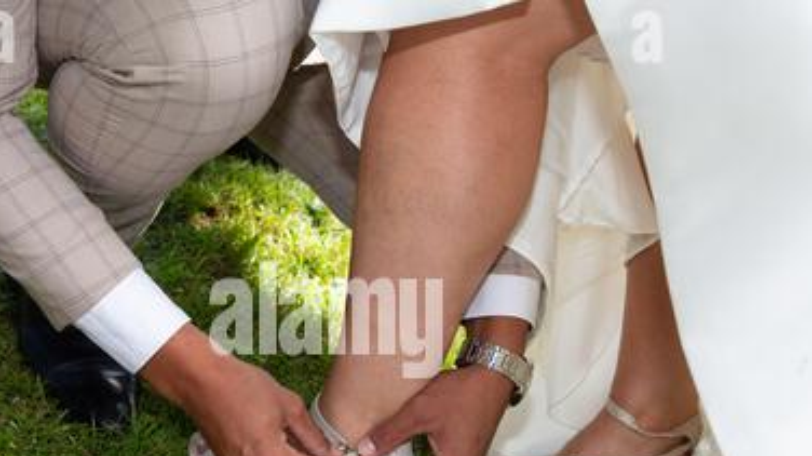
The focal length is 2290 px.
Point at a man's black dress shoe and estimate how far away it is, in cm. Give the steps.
Position in the image: (74, 370)
Opposite edges: (14, 288), (128, 422)
Size in pixels = √((128 - 14)² + (422 - 288)²) = 176 px
True size ≈ 18.1 cm
Depth = focal length · true size / size in pixels = 2290 · 18.1 / 176 = 235.5 cm
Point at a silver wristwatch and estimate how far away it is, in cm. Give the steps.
Position in the image: (497, 364)
Opposite edges: (465, 342), (528, 383)
Size in pixels = √((528 - 465)² + (383 - 342)²) = 75 px
True size ≈ 7.0 cm
Depth = focal length · true size / size in pixels = 2290 · 7.0 / 75 = 213.7 cm
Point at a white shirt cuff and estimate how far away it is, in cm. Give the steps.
Position in the image: (132, 320)
Opposite edges: (91, 340), (171, 301)
Size in pixels = √((171 - 91)² + (340 - 301)²) = 89 px
True size ≈ 7.9 cm
Depth = focal length · true size / size in pixels = 2290 · 7.9 / 89 = 203.3 cm
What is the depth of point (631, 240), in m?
2.25
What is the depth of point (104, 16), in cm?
215.4
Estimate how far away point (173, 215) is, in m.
2.75
